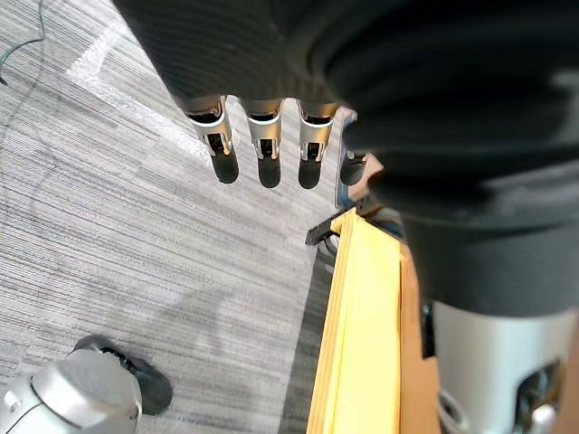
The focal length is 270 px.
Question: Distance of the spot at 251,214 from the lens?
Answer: around 71.8 centimetres

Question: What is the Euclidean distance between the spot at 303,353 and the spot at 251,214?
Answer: around 36.9 centimetres

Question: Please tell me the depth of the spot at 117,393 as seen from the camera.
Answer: around 23.4 centimetres

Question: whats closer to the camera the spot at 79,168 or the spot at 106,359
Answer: the spot at 106,359

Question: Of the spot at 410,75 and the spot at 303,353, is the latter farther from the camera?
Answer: yep

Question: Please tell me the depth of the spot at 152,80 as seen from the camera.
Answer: around 70.5 centimetres

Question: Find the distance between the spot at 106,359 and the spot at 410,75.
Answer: around 36.3 centimetres

